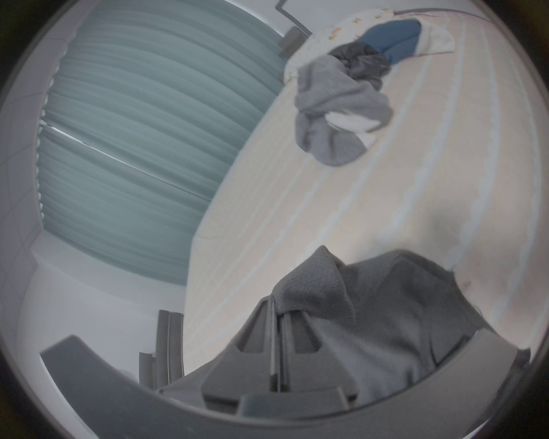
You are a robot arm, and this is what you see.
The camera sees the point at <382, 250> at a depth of 14.9 cm.
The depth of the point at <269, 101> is 112.3 cm.
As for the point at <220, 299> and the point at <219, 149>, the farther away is the point at <219, 149>.
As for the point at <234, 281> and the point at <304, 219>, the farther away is the point at <234, 281>.
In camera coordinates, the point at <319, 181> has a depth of 27.2 cm.
